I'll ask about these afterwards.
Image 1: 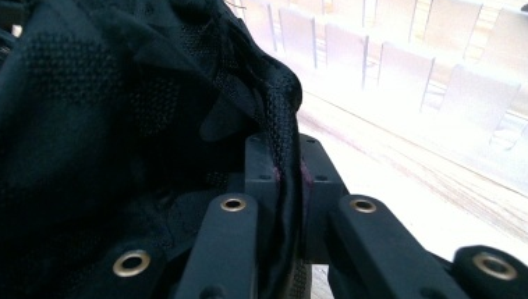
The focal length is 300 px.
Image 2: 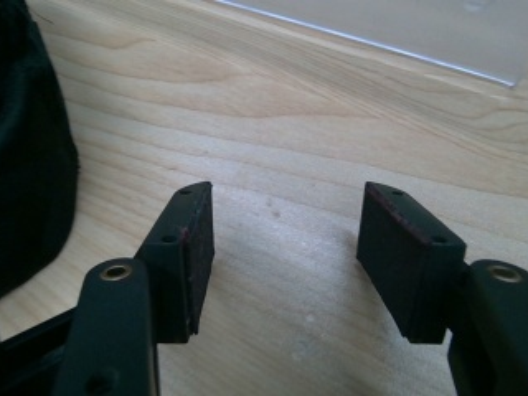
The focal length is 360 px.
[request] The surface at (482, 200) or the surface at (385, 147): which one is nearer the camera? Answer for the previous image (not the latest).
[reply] The surface at (482, 200)
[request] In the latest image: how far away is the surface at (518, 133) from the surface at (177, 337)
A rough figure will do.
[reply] 145mm
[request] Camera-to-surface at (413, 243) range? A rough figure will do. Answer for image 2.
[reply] 74mm
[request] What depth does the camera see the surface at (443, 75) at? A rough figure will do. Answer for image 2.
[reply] 155mm
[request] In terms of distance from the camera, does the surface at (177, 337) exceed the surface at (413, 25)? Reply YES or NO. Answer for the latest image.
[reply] NO
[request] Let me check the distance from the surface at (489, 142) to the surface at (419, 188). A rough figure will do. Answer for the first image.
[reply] 48mm
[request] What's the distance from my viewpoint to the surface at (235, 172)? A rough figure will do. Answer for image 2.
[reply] 135mm
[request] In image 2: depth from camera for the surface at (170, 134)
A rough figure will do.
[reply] 144mm
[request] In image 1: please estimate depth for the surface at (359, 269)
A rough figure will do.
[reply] 60mm
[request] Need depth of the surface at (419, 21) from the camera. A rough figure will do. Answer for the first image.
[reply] 226mm
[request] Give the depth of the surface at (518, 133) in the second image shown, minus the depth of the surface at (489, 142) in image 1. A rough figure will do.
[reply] -43mm
